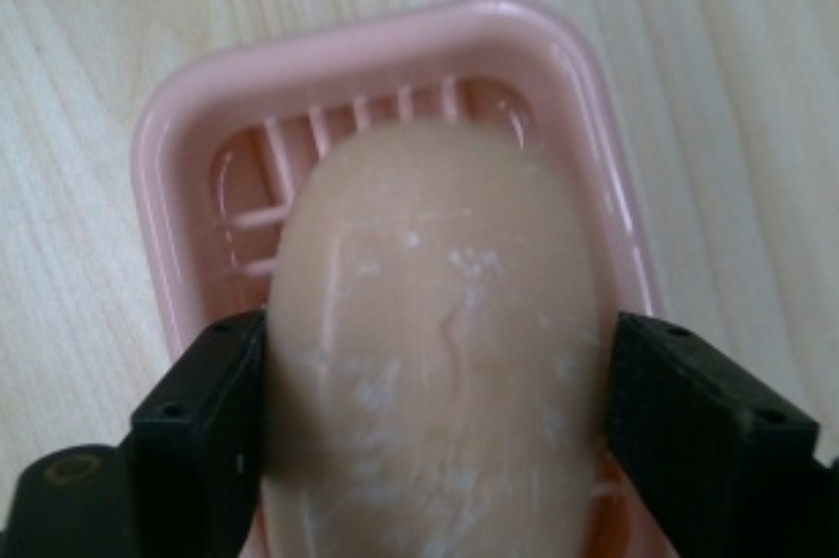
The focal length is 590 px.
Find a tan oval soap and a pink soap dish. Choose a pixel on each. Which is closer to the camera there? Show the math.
Tan oval soap: pixel (434, 355), depth ≈ 7.4 cm
Pink soap dish: pixel (478, 58), depth ≈ 10.6 cm
Compare the depths: 7.4 < 10.6
Closer: tan oval soap
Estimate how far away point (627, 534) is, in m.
0.112
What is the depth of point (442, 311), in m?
0.074
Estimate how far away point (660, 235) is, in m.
0.138
